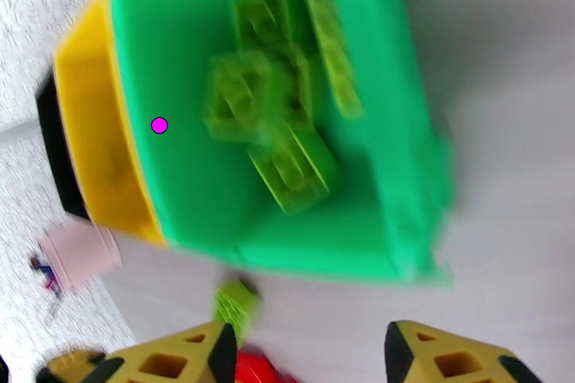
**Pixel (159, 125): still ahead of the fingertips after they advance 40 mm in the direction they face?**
Yes.

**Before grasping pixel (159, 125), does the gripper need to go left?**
Yes.

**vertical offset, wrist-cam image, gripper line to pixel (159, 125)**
Up 40 mm.

